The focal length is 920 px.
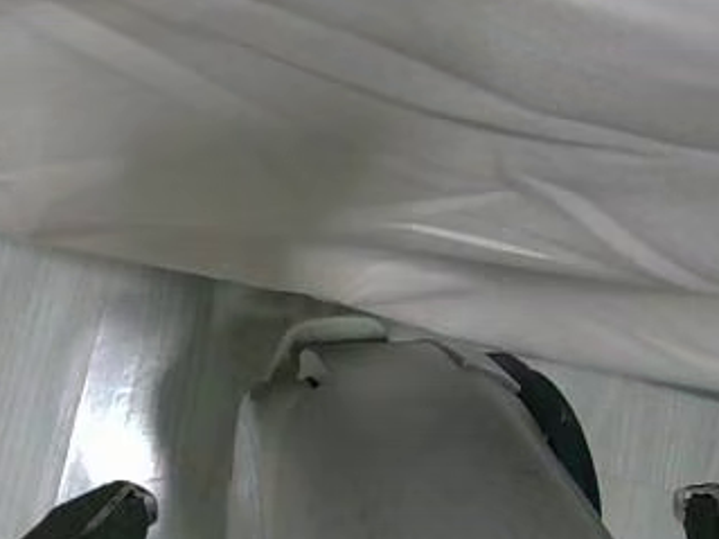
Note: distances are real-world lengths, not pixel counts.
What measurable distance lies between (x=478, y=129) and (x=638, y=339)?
0.553 feet

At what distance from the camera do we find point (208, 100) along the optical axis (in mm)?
218

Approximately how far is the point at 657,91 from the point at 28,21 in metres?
0.13

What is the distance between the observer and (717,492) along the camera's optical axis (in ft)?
0.35

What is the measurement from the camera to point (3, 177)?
288 millimetres

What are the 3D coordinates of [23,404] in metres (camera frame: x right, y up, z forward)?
(-0.183, -0.074, 0.489)

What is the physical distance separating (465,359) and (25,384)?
356 mm

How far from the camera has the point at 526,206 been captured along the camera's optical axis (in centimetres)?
22.9

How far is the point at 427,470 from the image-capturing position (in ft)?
0.56

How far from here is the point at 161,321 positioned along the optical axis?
1.656ft

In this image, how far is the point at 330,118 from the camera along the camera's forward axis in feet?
0.70

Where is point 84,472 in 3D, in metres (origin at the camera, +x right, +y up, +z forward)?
(-0.149, -0.110, 0.483)

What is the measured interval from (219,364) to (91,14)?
1.084 ft

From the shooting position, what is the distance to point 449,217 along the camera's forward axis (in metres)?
0.25

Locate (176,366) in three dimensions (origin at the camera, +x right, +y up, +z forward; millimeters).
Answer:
(-101, -54, 504)

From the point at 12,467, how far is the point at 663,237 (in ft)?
1.27

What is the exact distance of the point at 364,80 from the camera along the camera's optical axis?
0.620ft
